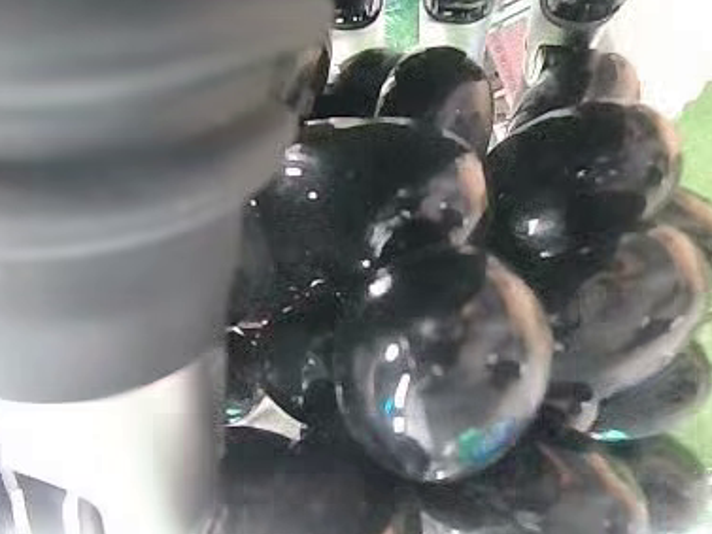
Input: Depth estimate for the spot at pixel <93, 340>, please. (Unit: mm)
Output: Its depth is about 61mm.
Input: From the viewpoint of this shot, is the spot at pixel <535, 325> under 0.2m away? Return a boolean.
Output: true
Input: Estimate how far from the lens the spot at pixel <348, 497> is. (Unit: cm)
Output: Close to 8.0cm.
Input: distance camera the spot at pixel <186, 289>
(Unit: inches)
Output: Estimated at 2.4in.
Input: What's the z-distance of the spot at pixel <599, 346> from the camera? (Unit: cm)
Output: Roughly 8.4cm.
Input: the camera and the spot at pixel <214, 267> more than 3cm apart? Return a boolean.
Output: true
